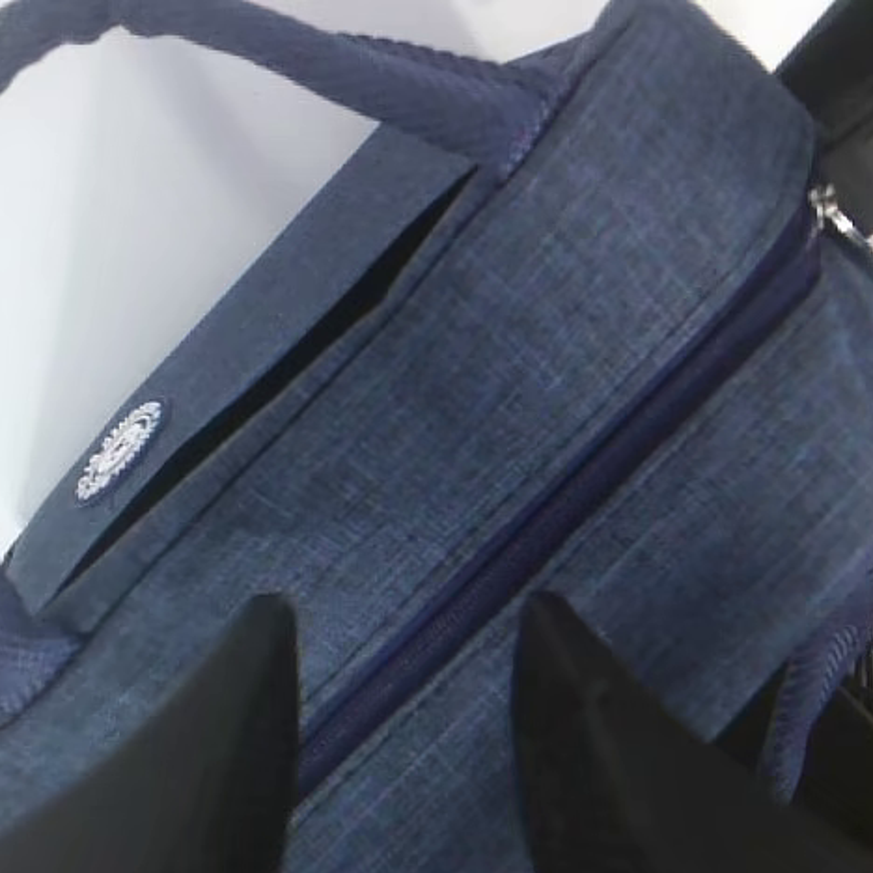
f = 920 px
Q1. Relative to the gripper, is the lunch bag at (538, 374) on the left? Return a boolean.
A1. False

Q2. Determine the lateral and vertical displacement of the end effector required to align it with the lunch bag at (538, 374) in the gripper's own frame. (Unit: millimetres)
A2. 23 right, 26 up

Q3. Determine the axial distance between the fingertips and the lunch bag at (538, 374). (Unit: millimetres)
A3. 52

